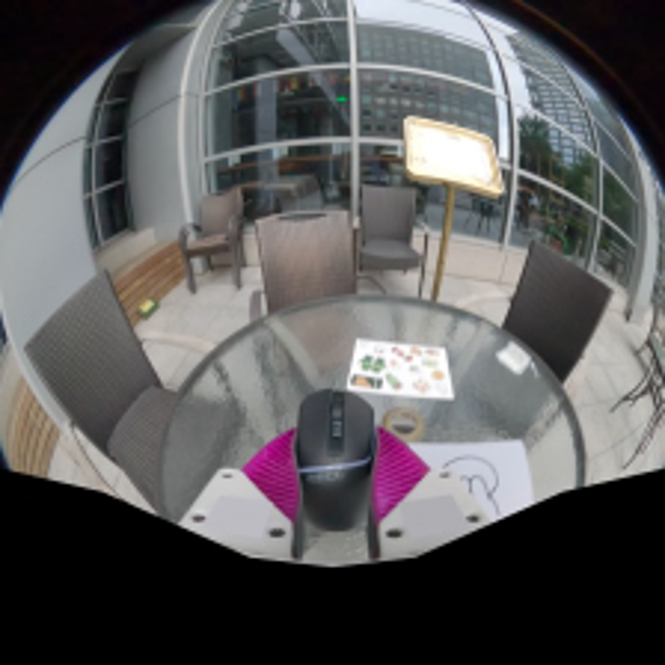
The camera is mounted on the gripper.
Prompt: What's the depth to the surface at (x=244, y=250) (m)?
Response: 2.909 meters

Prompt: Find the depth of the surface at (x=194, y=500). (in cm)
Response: 29.9 centimeters

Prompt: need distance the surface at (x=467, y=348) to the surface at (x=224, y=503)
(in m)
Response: 0.634 meters

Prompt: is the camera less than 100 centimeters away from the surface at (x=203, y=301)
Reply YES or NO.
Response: NO

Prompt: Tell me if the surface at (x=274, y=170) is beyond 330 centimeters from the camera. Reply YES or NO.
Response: NO

